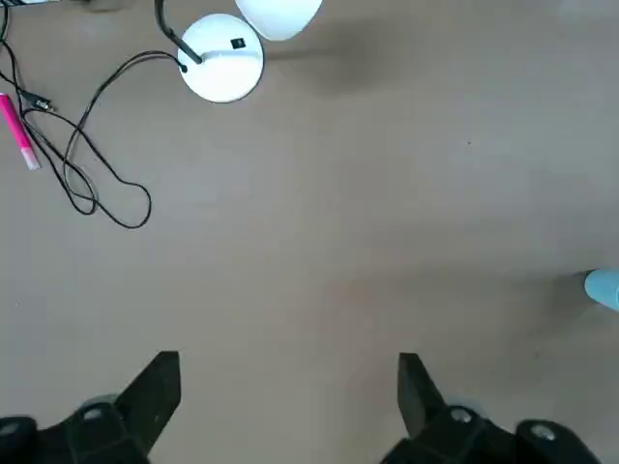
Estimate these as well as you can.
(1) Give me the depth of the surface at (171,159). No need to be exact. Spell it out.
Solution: Sixty-four centimetres
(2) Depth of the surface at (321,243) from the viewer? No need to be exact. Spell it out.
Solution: Sixty-five centimetres
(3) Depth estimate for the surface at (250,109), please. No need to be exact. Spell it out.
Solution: Sixty-three centimetres
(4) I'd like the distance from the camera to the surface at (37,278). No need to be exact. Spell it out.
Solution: Sixty-six centimetres
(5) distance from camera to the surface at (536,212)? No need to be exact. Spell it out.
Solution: Sixty-five centimetres
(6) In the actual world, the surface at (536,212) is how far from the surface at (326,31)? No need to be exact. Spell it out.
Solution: Forty-seven centimetres
